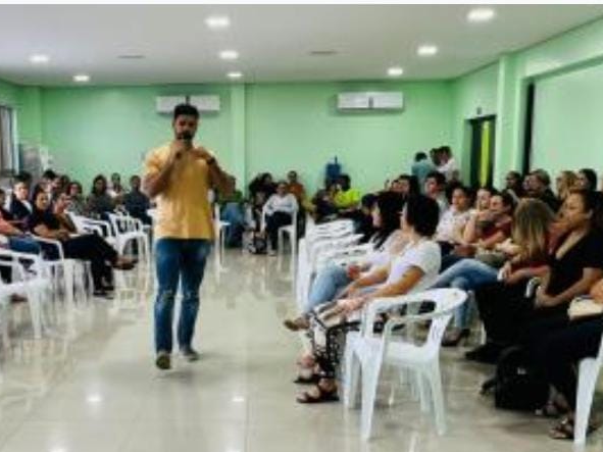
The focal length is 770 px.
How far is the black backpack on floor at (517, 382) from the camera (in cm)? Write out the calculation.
Endpoints: (521, 345), (521, 411)
Physical size ≈ 30.9 cm
Apparent size = 411 − 345 = 66 px
Distance = focal length × physical size / apparent size = 770 × 30.9 / 66 = 360.5 cm
